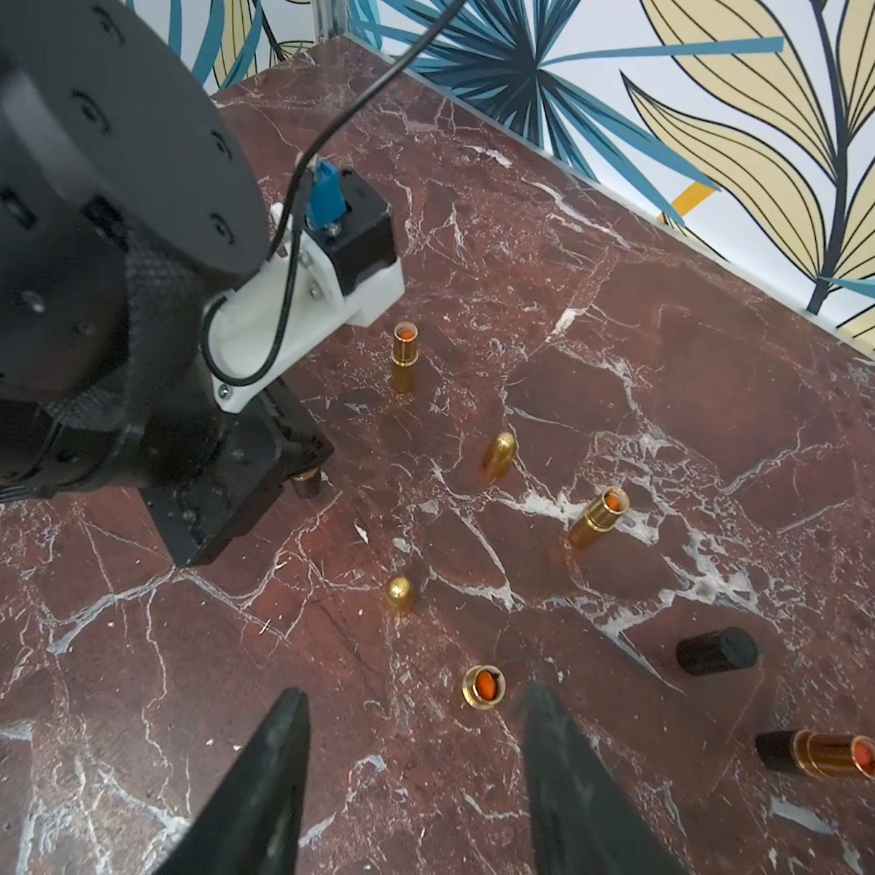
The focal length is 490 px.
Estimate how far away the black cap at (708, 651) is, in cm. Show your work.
True size ≈ 4.6 cm
Endpoints: (677, 657), (755, 644)
Size in the image = √((755 − 677)² + (657 − 644)²) = 79 px
Depth = focal length × true size ÷ size in the image = 490 × 4.6 ÷ 79 = 28.5 cm
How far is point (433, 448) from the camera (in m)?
0.364
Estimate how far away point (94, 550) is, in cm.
31.8
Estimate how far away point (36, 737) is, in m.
0.270
